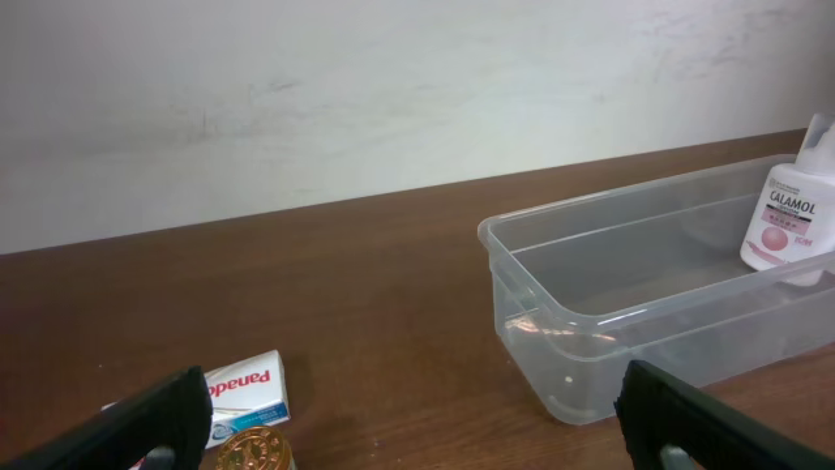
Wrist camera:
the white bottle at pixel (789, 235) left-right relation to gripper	right
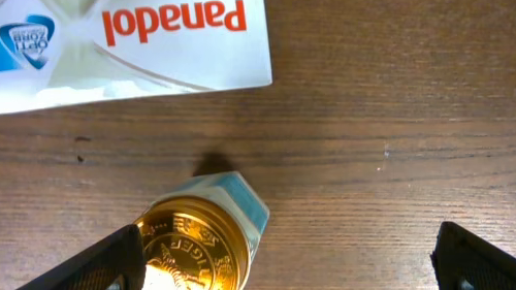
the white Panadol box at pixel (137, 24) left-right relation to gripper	left
